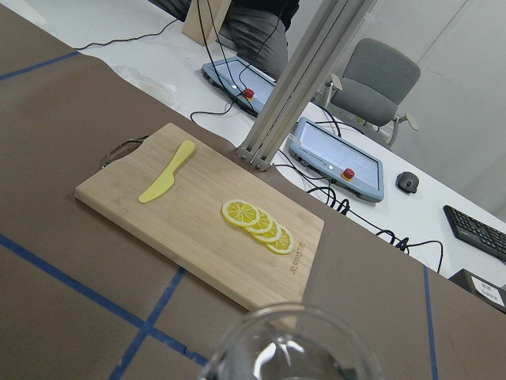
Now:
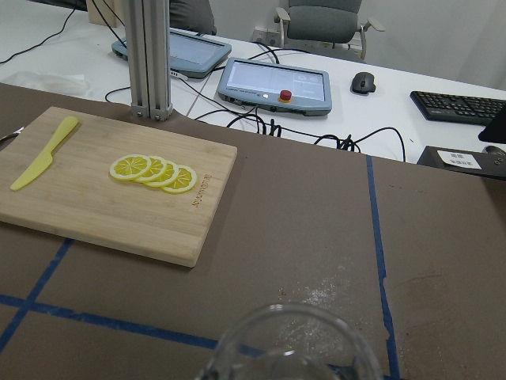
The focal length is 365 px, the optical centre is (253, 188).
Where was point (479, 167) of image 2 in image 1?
[502, 304]
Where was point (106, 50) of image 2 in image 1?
[194, 66]
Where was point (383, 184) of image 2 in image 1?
[436, 299]
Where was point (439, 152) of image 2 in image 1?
[472, 278]
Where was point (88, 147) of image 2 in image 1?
[203, 178]
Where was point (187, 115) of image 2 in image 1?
hidden
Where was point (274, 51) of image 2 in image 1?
[337, 123]
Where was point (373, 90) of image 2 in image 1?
[414, 192]
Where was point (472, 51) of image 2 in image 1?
[481, 173]
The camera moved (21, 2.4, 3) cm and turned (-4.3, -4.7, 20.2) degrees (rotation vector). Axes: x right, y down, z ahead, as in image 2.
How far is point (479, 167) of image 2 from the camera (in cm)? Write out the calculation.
In image 1: (502, 304)
Lens distortion: small
With the camera's turn undone = (502, 304) rotated by (4.3, 4.7, -20.2) degrees = (567, 179)
Parallax in x = 567 - 479 = 88 px
Pixels from centre = 567 - 253 = 314 px
Depth = (focal length × move right - pixels from centre × move ahead) / parallax = (365 × 21 - 314 × 3) / 88 = (7665 - 942) / 88 = 6723 / 88 = 76.4 cm
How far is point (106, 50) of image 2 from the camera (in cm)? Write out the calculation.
In image 1: (194, 66)
Lens distortion: small
With the camera's turn undone = (194, 66) rotated by (4.3, 4.7, -20.2) degrees = (179, 61)
Parallax in x = 179 - 106 = 73 px
Pixels from centre = 179 - 253 = -74 px
Depth = (focal length × move right - pixels from centre × move ahead) / parallax = (365 × 21 - (-74) × 3) / 73 = (7665 - (-222)) / 73 = 7887 / 73 = 108.0 cm
